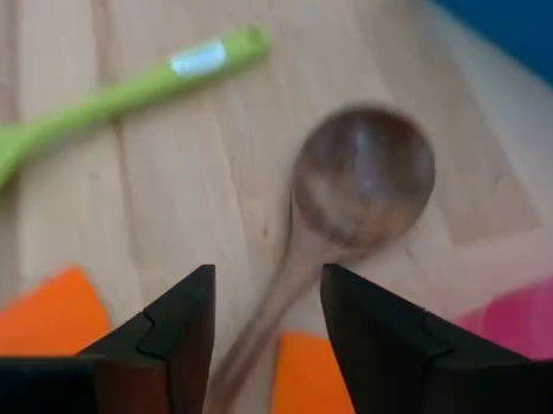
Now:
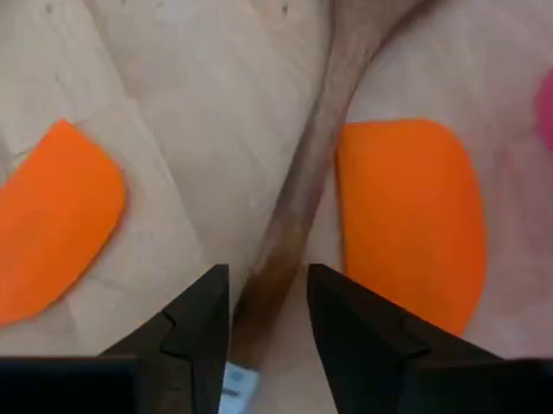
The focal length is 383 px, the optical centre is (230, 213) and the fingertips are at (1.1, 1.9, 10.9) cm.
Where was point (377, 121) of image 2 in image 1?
[309, 332]
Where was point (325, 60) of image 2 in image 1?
[275, 276]
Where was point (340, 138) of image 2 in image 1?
[282, 339]
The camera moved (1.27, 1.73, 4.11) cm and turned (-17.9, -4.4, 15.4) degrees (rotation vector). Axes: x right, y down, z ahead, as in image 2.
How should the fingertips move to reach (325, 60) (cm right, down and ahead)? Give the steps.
Same point in image 1: (275, 276)
Lens distortion: small
Corrected for the turn = (275, 276) rotated by (17.9, 4.4, -15.4) degrees = (304, 138)
Shift in y = 138 − 60 = 78 px
Pixels from centre = 138 − 213 = -75 px
Depth = (focal length × move down − pixels from centre × move ahead) / shift = (383 × 1.73 − (-75) × 4.11) / 78 = (662.59 − (-308.25)) / 78 = 970.84 / 78 = 12.4 cm
Right of the camera = (x − centre x) × depth / focal length = (325 − 230) × 12.4 / 383 = 3.1 cm
Down from the camera = (y − centre y) × depth / focal length = (60 − 213) × 12.4 / 383 = -5.0 cm
From the fingertips = (right, down, depth) − fingertips = (3.1, -5.0, 12.4) − (1.1, 1.9, 10.9) = (2.0, -6.9, 1.5) cm
Is that point where the fingertips would close? no
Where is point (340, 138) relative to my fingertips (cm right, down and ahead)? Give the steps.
Same point in image 1: (282, 339)
Lens distortion: small
Corrected for the turn = (282, 339) rotated by (17.9, 4.4, -15.4) degrees = (324, 196)
Shift in y = 196 − 138 = 58 px
Pixels from centre = 196 − 213 = -17 px
Depth = (focal length × move down − pixels from centre × move ahead) / shift = (383 × 1.73 − (-17) × 4.11) / 58 = (662.59 − (-69.87)) / 58 = 732.46 / 58 = 12.6 cm
Right of the camera = (x − centre x) × depth / focal length = (340 − 230) × 12.6 / 383 = 3.6 cm
Down from the camera = (y − centre y) × depth / focal length = (138 − 213) × 12.6 / 383 = -2.5 cm
From the fingertips = (right, down, depth) − fingertips = (3.6, -2.5, 12.6) − (1.1, 1.9, 10.9) = (2.5, -4.4, 1.7) cm
Is that point where the fingertips would close? no
